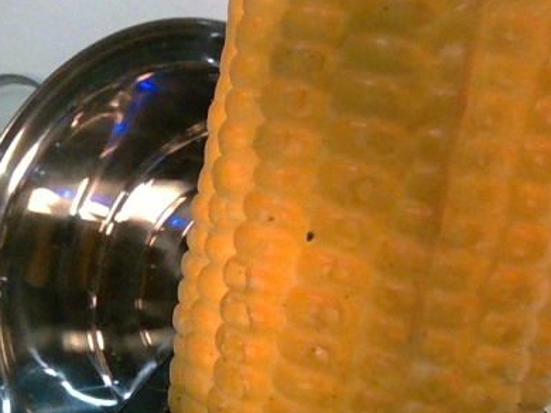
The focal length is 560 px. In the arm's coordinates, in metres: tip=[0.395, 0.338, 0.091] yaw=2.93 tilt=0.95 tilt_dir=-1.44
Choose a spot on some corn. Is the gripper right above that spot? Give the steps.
Corn: at (390, 246)
Where the gripper would land: (319, 363)
Offset right in the picture ≈ 0.023 m
Offset up in the picture ≈ 0.006 m
Picture right, in the arm's axes = (cos(yaw), sin(yaw)) = (cos(2.93), sin(2.93)) = (-0.978, 0.210)
Picture up, in the arm's axes = (-sin(yaw), cos(yaw)) = (-0.210, -0.978)
Move = offset right × picture right + offset up × picture up = 0.023 × (-0.978, 0.210) + 0.006 × (-0.210, -0.978) = (-0.024, -0.001) m
Target = tip + move = (0.395, 0.338) + (-0.024, -0.001) = (0.371, 0.337) m
Length of the move = √((-0.024)² + (-0.001)²) = 0.024 m
Lined up (within 0.02 m)? 0.024 ≥ 0.02, so no
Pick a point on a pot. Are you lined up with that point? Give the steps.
Pot: at (65, 272)
Where the gripper would land: (319, 363)
Offset right in the picture ≈ -0.226 m
Offset up in the picture ≈ 0.085 m
Picture right, in the arm's axes = (cos(yaw), sin(yaw)) = (cos(2.93), sin(2.93)) = (-0.978, 0.210)
Picture up, in the arm's axes = (-sin(yaw), cos(yaw)) = (-0.210, -0.978)
Move = offset right × picture right + offset up × picture up = -0.226 × (-0.978, 0.210) + 0.085 × (-0.210, -0.978) = (0.203, -0.131) m
Target = tip + move = (0.395, 0.338) + (0.203, -0.131) = (0.598, 0.207) m
Length of the move = √(0.203² + (-0.131)²) = 0.242 m
Lined up (within 0.02 m)? 0.242 ≥ 0.02, so no
